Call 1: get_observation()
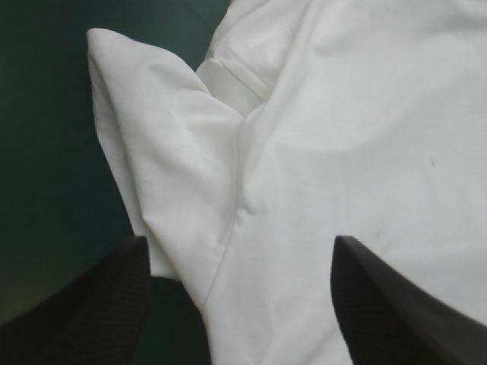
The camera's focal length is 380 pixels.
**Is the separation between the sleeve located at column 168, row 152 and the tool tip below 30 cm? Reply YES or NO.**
YES

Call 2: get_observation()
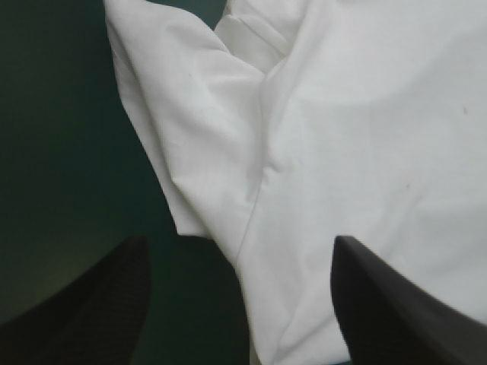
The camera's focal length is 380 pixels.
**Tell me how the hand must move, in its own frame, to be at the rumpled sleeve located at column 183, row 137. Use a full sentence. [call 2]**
Along the gripper's own axes, the rumpled sleeve located at column 183, row 137 is offset from the fingertips by 3.6 cm to the left, 0.4 cm up and 12.6 cm forward.

